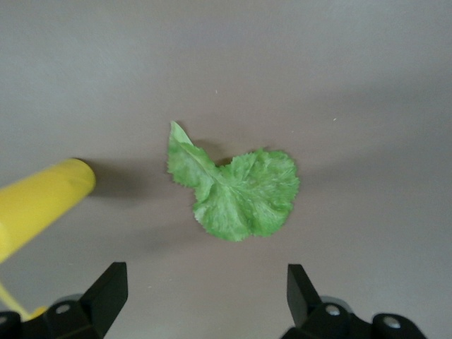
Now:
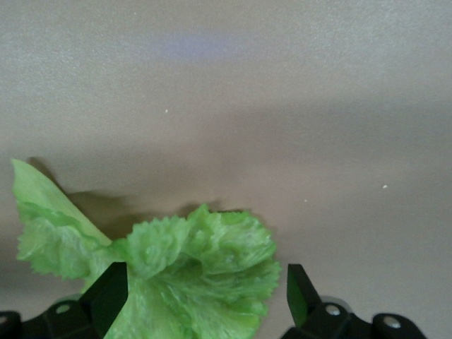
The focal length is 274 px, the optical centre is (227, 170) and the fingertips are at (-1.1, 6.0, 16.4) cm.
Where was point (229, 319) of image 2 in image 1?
[273, 210]
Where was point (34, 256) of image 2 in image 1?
[175, 172]
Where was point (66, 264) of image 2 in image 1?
[188, 178]
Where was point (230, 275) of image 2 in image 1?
[273, 184]
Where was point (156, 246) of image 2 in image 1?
[241, 168]
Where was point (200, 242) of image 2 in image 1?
[257, 167]
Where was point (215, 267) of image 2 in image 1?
[265, 180]
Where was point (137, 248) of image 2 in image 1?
[233, 168]
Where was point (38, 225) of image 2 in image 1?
[176, 156]
